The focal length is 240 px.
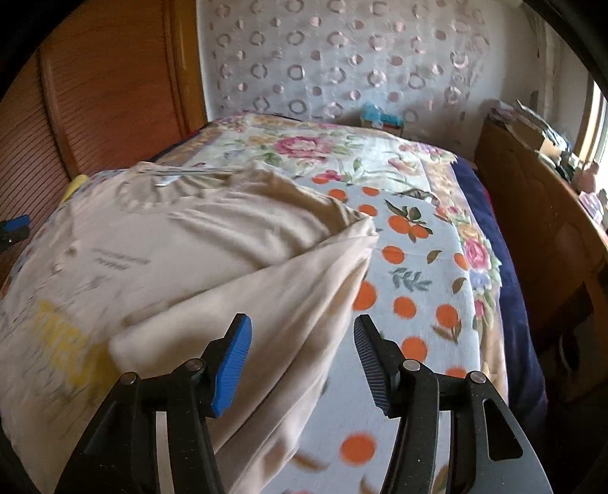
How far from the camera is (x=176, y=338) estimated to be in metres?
0.116

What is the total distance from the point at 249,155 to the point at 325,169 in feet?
0.896

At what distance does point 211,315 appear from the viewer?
129mm

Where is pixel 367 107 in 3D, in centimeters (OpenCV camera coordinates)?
(48.3, -106.7, 153.0)

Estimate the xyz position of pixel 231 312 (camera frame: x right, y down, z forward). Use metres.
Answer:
(-0.043, 0.039, 0.132)

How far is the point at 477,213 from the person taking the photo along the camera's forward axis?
1.910ft

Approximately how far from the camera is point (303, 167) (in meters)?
0.688

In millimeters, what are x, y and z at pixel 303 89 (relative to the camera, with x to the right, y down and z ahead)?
(-3, -1233, 1542)

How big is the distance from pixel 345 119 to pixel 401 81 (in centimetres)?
56.1

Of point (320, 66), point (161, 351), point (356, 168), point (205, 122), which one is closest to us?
point (161, 351)

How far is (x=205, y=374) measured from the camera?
0.067 meters

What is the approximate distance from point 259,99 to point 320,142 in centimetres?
118.1

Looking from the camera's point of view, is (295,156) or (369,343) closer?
(369,343)

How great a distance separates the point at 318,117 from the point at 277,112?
339 millimetres

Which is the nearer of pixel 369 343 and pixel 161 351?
pixel 369 343

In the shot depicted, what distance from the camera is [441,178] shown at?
720 millimetres

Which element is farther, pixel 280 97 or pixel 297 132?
pixel 280 97

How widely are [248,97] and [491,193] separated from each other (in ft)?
6.599

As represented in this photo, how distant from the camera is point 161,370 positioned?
0.339 feet

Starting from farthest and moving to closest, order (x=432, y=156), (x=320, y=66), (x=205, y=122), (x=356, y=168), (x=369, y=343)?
(x=205, y=122)
(x=320, y=66)
(x=432, y=156)
(x=356, y=168)
(x=369, y=343)

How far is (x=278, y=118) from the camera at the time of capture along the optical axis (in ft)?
3.662

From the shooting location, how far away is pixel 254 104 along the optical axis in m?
1.683

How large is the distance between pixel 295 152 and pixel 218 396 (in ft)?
2.719
